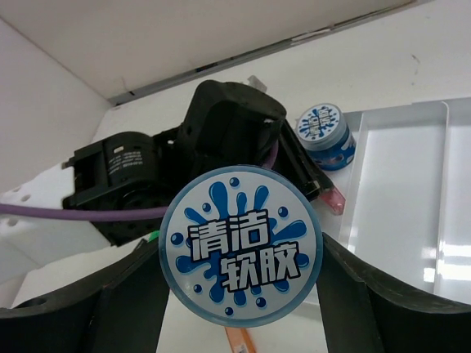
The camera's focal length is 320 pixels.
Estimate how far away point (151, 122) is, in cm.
79.5
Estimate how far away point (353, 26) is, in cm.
58.7
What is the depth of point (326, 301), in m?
0.12
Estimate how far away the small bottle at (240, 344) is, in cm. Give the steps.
Physical size ~ 2.8 cm
Opposite edges: (230, 347), (251, 341)
Size in the image = sqrt((251 - 230)**2 + (347 - 341)**2) = 22 px
Depth = focal length * physical size / size in the image = 320 * 2.8 / 22 = 40.7 cm
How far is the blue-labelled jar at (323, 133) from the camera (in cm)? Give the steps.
Physical size ~ 8.9 cm
Opposite edges: (311, 108), (341, 167)
Size in the image = sqrt((341 - 311)**2 + (167 - 108)**2) = 66 px
Depth = focal length * physical size / size in the image = 320 * 8.9 / 66 = 43.2 cm
